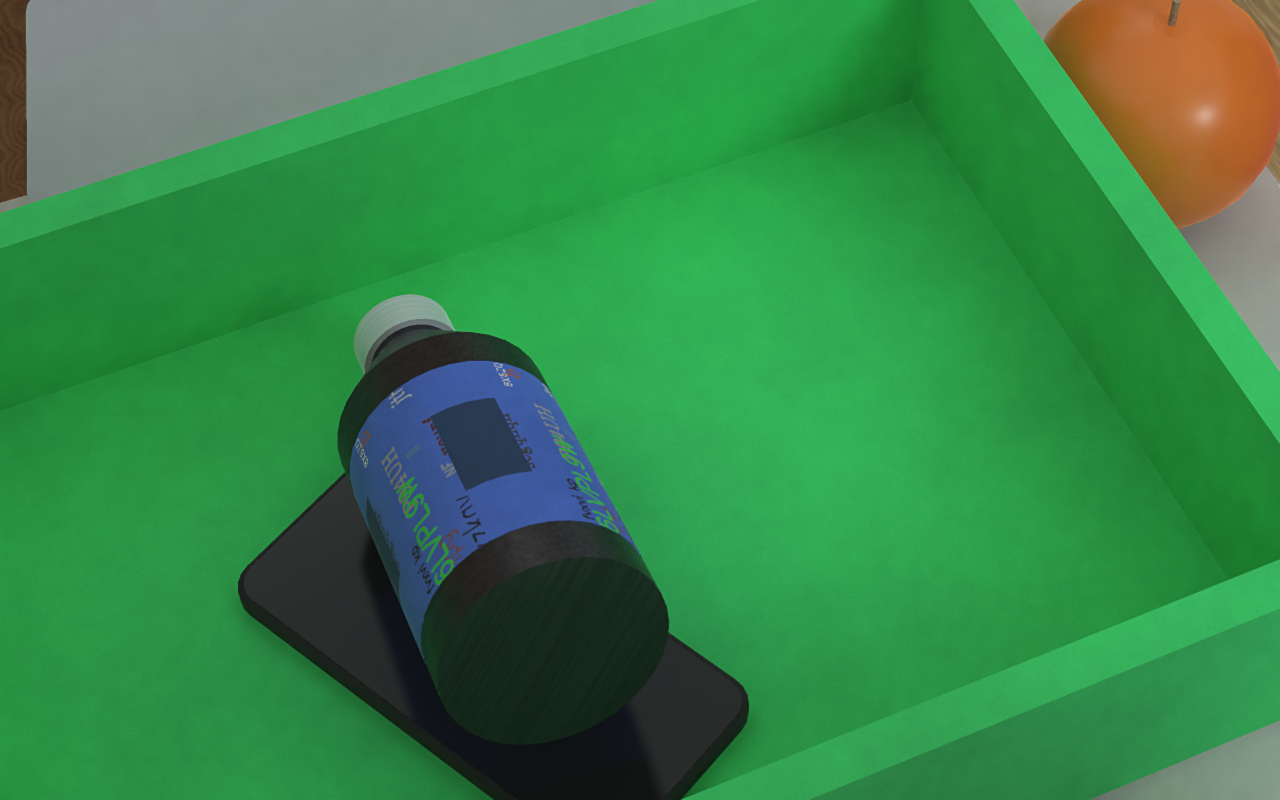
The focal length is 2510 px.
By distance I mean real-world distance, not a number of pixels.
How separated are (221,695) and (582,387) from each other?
0.481 feet

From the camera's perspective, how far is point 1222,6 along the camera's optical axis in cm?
77.1

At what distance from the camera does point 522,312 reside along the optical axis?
788mm

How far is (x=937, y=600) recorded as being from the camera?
2.385ft

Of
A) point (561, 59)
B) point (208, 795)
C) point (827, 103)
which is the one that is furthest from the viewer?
point (827, 103)

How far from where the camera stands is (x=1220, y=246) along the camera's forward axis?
806 millimetres

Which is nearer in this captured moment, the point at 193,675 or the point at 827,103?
the point at 193,675

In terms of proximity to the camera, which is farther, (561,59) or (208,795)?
(561,59)

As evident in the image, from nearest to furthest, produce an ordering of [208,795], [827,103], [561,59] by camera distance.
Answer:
[208,795] < [561,59] < [827,103]

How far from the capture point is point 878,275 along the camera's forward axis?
79.5cm

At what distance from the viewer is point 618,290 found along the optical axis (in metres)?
0.792

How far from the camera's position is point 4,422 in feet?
2.512

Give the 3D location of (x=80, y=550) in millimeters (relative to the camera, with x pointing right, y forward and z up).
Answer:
(-165, 739, -44)

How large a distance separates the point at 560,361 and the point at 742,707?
0.136m

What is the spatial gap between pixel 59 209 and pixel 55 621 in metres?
0.119

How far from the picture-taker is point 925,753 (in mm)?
620

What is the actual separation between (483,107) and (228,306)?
4.02 inches

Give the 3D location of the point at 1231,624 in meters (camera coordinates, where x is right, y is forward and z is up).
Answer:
(0.151, 0.639, -0.057)

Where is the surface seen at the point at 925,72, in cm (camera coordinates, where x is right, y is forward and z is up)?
(9.3, 81.7, 10.7)

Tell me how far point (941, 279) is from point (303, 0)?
247 mm

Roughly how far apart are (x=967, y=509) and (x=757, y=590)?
0.226 ft

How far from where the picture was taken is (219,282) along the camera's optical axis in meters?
0.764
